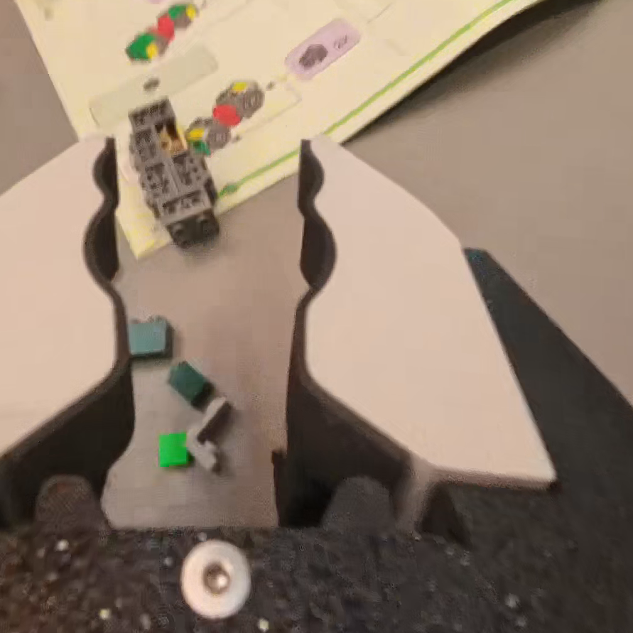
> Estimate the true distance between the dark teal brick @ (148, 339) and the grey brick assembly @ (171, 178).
about 5.1 centimetres
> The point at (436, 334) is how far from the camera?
about 8.5 centimetres
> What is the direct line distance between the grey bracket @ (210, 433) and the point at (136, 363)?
about 3.1 centimetres
